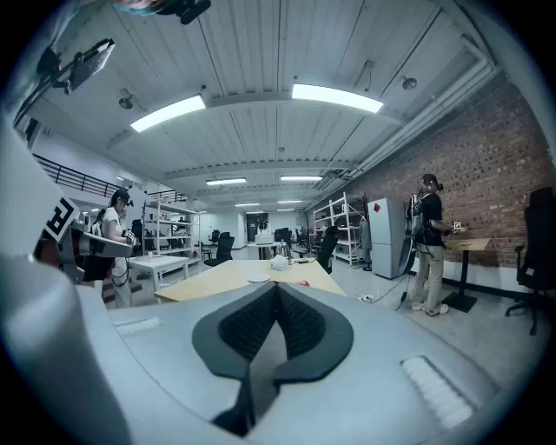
Input: Give the depth of the spot at column 387, row 183 relative to the camera. A rough figure will do. Say it as you would aloud.
Output: Two hundred forty-four centimetres
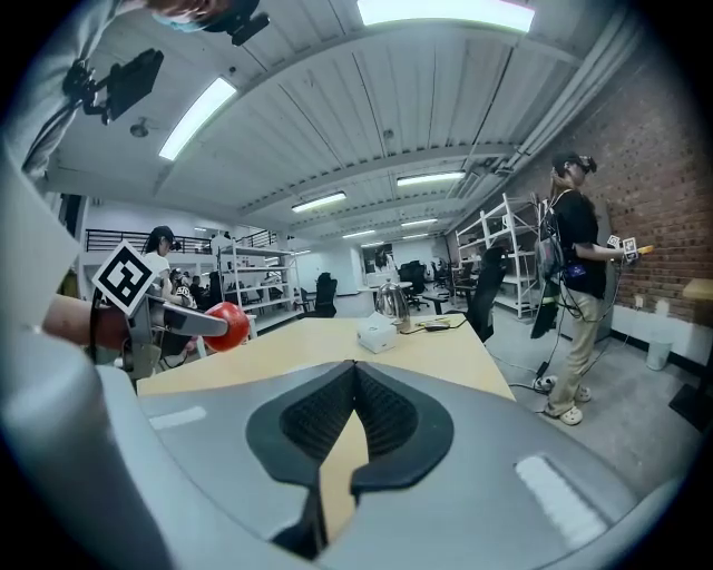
Input: Give the depth of the spot at column 436, row 185 relative to the camera. A rough figure will do. Say it as you would aloud.
Output: Three hundred forty-four centimetres
